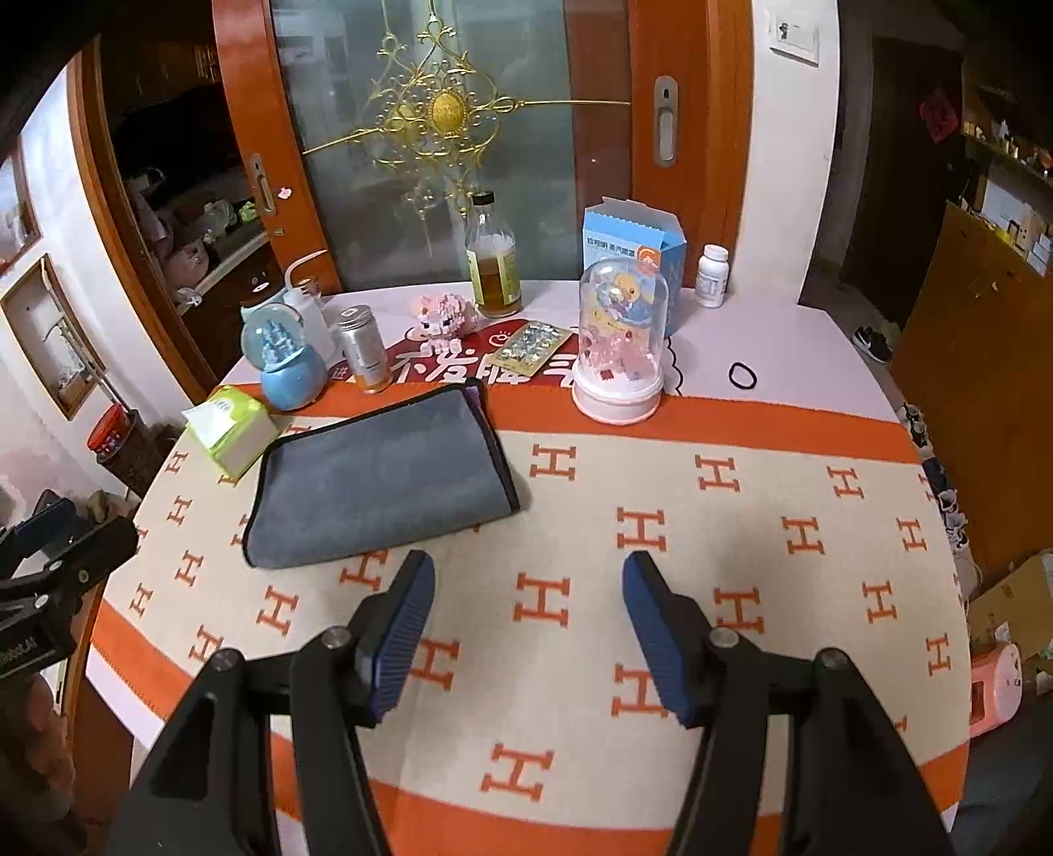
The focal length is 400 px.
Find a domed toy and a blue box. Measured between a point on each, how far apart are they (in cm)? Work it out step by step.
Domed toy: at (619, 343), depth ~ 38.5 cm
Blue box: at (632, 244), depth ~ 43.4 cm
Offset in the image plane ~ 14.9 cm
Depth offset = 43.4 - 38.5 = 4.9 cm
Straight-line distance = sqrt(offset in the image plane**2 + depth offset**2) = sqrt(14.9**2 + 4.9**2) = 15.7 cm
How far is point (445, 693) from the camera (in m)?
0.28
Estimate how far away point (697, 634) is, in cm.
8.3
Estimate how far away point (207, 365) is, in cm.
109.3
